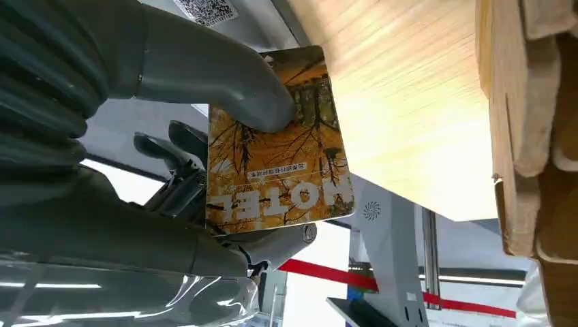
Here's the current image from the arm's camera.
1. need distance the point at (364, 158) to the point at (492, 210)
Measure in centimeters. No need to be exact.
I get 23 centimeters.
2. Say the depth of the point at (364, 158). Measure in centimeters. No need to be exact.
Maybe 32 centimeters.
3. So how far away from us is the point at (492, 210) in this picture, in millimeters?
The point at (492, 210) sits about 408 millimeters away.
